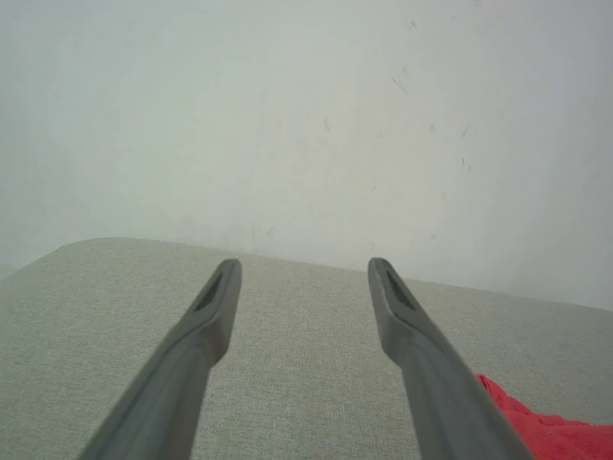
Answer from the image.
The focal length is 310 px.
Nearer to camera: the white wall at x=317, y=115, or pixel x=467, y=392?
pixel x=467, y=392
Nearer to camera: pixel x=497, y=209, or pixel x=244, y=409?
pixel x=244, y=409
Nearer to camera: pixel x=423, y=264, or pixel x=10, y=374?
pixel x=10, y=374
How far does the camera sit from pixel x=561, y=44? [cm] No need to be exact.
56 centimeters
How far is the white wall at x=317, y=115 from pixel x=561, y=44? [cm] No need to be exact.
48 centimeters
camera to pixel x=540, y=157 distance pls
[cm] No need to be exact.
63 centimeters
